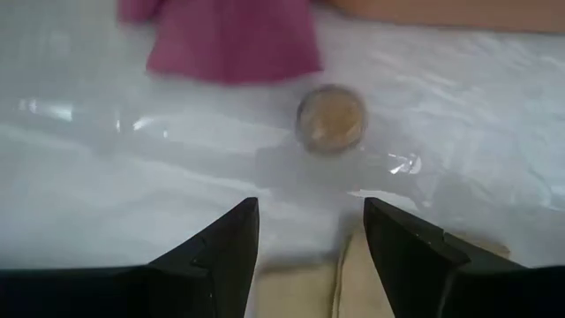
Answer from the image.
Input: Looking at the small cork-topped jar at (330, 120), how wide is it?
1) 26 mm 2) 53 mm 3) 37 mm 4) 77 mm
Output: 3
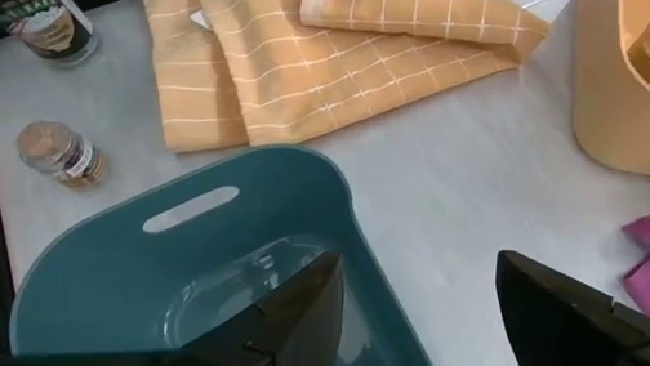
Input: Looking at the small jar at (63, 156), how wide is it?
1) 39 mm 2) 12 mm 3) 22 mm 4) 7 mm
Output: 1
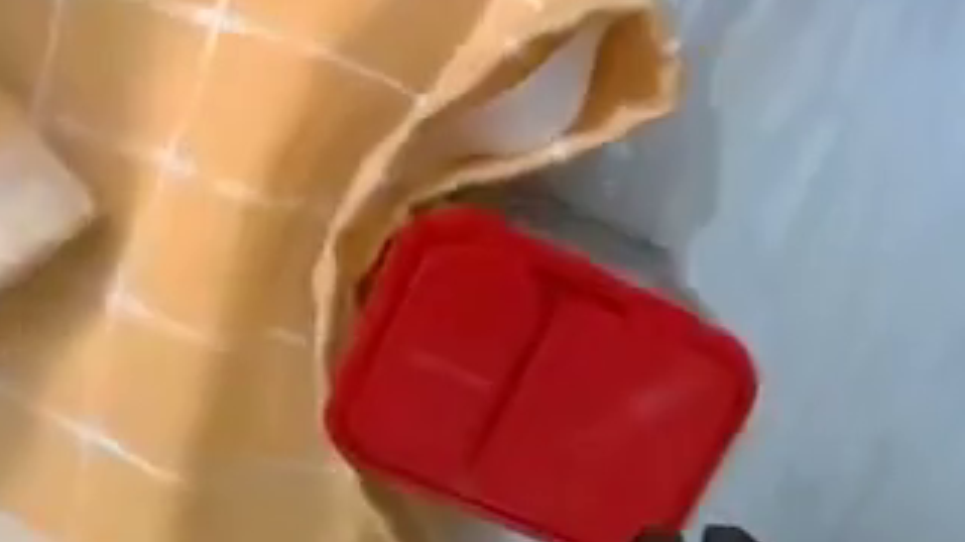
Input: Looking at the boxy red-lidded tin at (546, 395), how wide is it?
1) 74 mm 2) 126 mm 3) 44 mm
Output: 3
